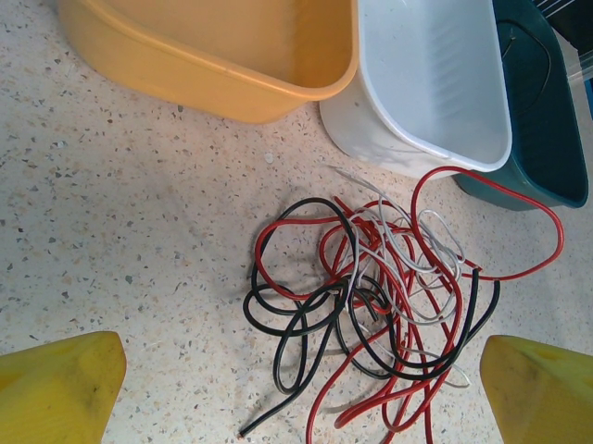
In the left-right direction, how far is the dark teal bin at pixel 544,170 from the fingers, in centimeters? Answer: 27.6 centimeters to the right.
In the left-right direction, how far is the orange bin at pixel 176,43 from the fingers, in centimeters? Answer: 5.4 centimeters to the left.
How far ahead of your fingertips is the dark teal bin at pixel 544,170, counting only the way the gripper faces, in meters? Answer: Approx. 0.328 meters.
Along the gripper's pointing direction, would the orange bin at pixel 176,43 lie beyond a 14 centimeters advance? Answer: No.
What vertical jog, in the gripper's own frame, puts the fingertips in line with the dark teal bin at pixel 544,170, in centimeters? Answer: 6.1 centimeters down.
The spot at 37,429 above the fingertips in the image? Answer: No.
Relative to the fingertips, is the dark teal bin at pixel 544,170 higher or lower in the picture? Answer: Higher.
